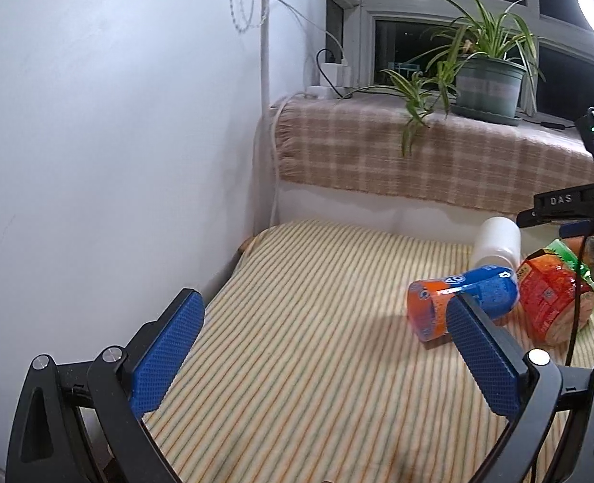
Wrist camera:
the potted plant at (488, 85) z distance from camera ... 36.8 centimeters
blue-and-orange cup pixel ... (490, 290)
